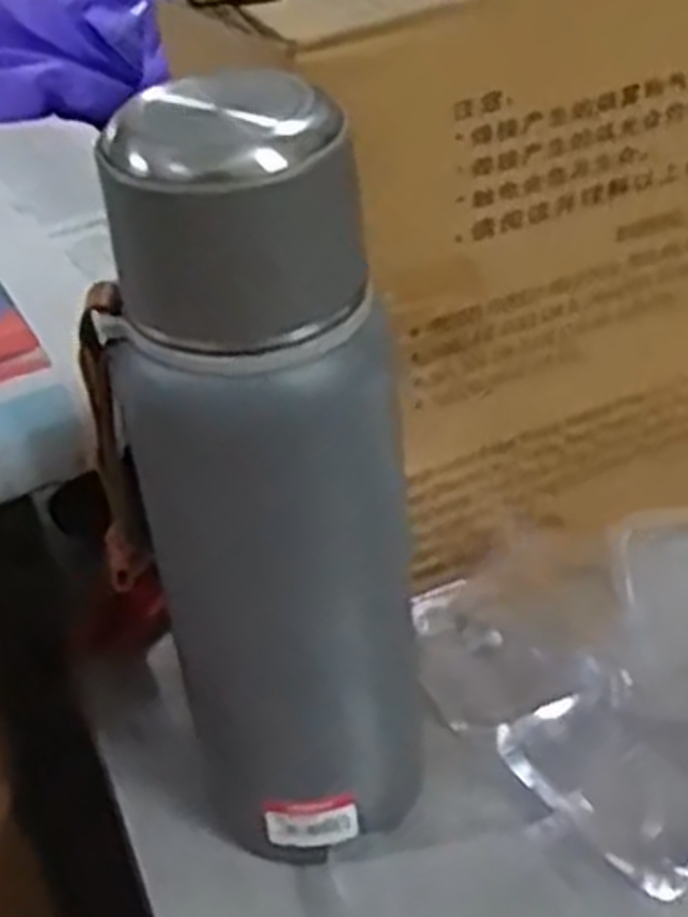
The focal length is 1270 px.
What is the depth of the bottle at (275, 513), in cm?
39.5
